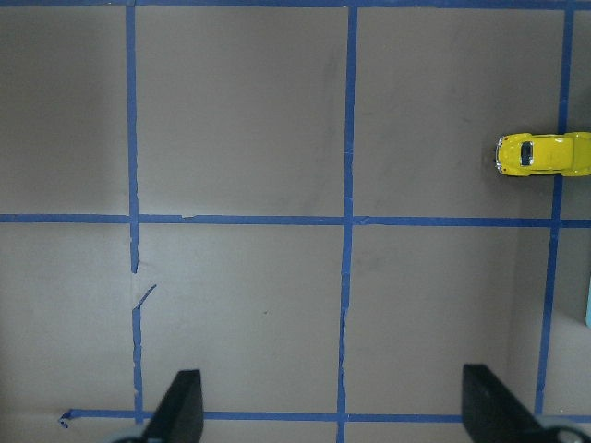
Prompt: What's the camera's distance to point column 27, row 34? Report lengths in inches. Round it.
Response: ~19 inches

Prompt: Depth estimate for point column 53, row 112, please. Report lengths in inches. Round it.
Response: ~19 inches

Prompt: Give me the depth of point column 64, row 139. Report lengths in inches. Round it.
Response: ~19 inches

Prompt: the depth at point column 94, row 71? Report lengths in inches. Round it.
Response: ~19 inches

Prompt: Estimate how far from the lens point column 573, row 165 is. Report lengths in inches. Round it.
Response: ~18 inches

